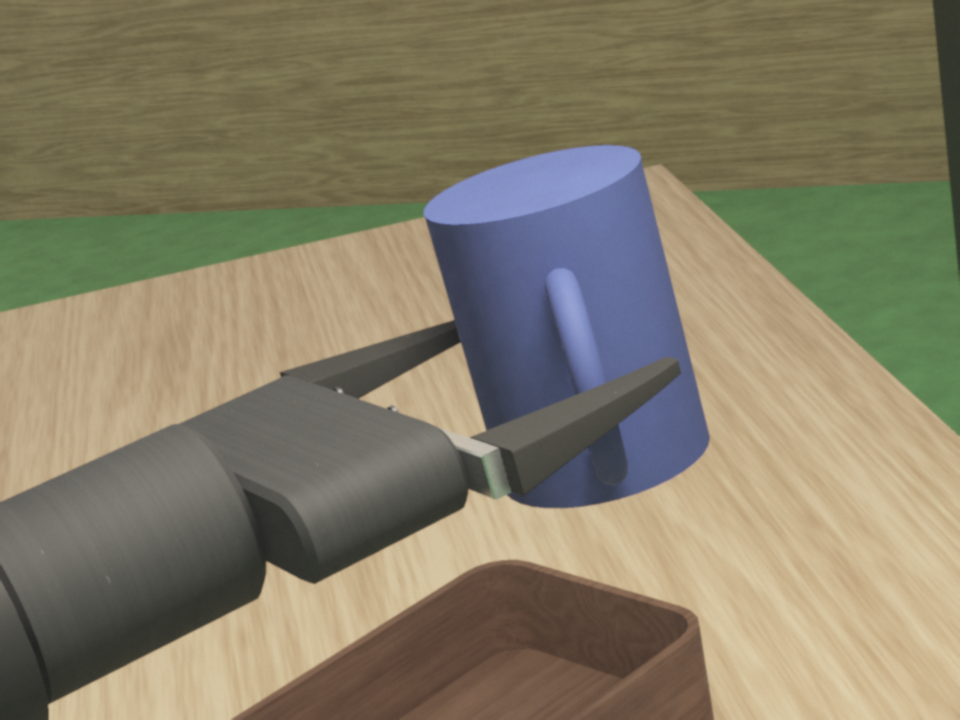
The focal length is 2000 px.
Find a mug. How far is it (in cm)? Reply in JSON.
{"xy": [563, 279], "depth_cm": 58.6}
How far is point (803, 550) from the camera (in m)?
1.096
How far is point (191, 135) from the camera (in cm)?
420.8
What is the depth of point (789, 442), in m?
1.228
